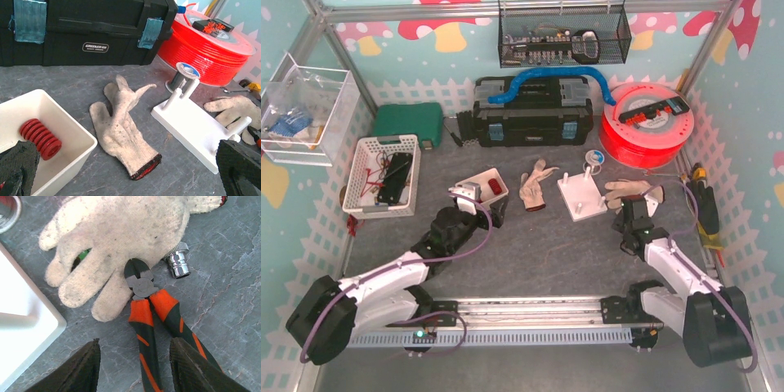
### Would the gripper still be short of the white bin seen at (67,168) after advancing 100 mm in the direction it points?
no

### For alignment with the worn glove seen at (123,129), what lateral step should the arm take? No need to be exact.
11 mm left

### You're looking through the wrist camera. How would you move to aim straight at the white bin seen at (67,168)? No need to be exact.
61 mm left; 74 mm down

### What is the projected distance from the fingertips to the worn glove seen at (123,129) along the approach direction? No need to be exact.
170 mm

